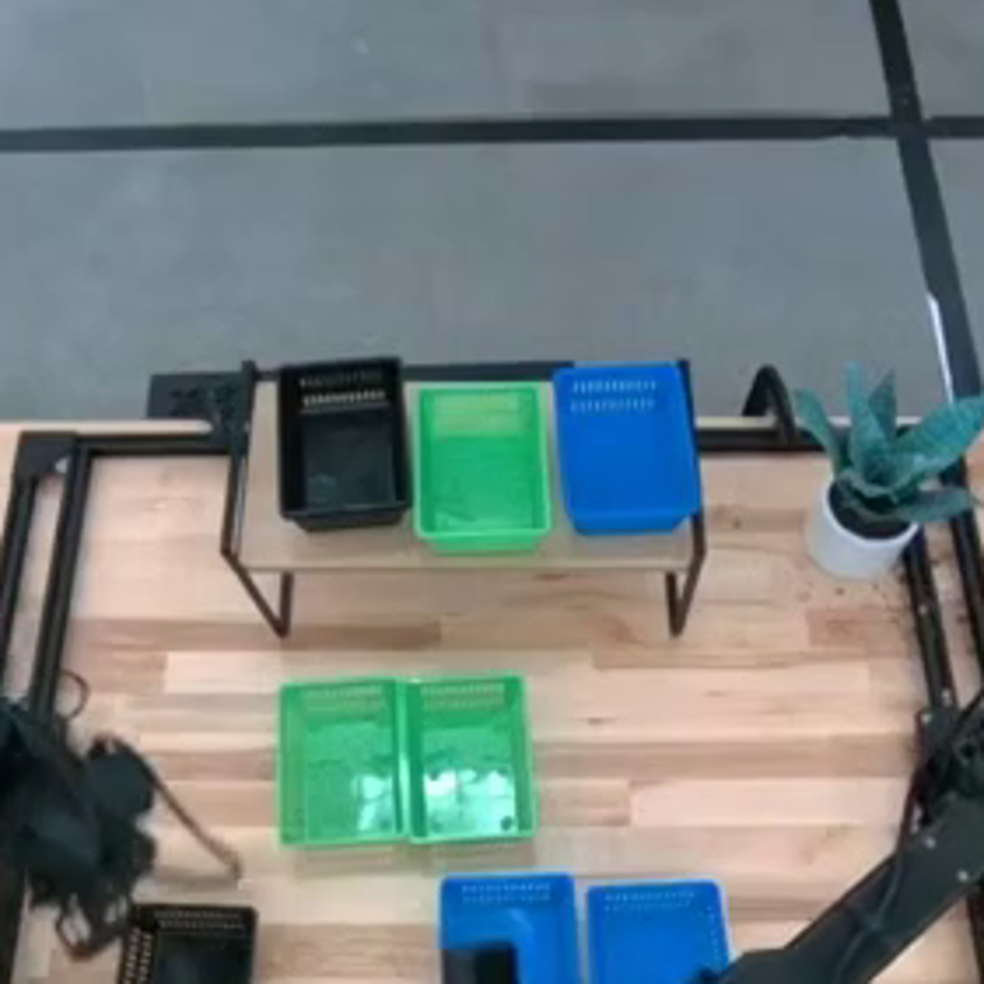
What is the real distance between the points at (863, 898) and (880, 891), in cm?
1.1
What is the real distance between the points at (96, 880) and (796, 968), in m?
0.425
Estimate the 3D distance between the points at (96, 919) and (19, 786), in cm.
13.8
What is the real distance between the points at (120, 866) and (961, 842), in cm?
50.7
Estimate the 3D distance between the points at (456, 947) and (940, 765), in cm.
30.9
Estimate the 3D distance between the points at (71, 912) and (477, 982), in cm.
32.1
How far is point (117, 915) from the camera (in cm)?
78.1
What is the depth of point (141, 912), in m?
0.792
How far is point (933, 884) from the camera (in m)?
0.593
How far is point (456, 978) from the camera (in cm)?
63.6
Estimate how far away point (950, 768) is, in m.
0.661
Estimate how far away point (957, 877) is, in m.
0.596
